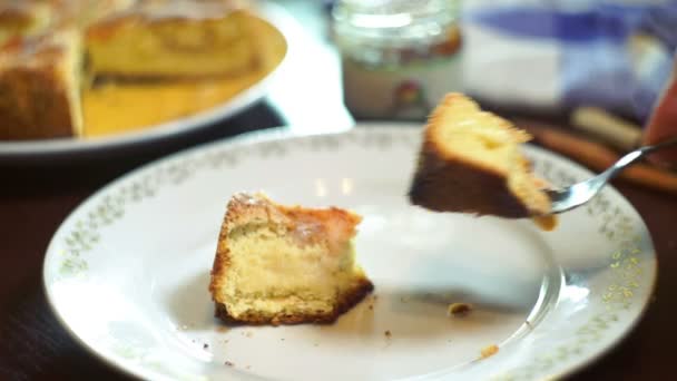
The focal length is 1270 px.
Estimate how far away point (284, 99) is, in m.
0.680
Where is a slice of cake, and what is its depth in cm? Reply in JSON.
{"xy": [285, 263], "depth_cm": 46.3}
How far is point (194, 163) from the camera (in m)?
0.547
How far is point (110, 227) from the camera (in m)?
0.500
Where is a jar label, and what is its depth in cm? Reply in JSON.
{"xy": [399, 88], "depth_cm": 61.0}
